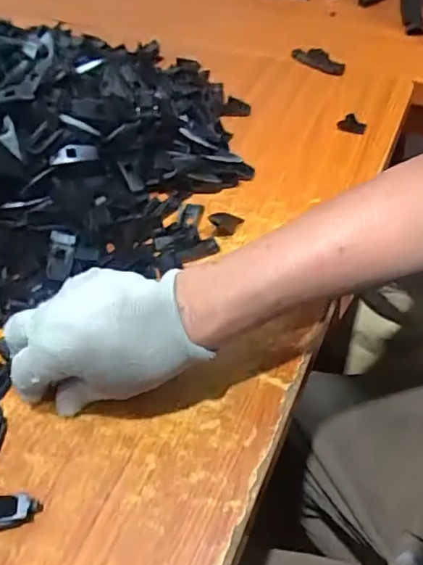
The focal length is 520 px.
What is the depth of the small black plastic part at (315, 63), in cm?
65.7
